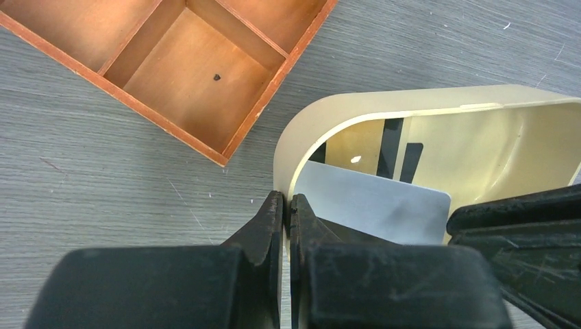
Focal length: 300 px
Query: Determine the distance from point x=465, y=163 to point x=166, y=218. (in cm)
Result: 21.6 cm
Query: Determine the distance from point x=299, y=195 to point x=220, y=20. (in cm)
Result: 14.9 cm
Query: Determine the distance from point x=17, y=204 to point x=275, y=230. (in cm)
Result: 20.9 cm
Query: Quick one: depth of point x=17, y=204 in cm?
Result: 20.0 cm
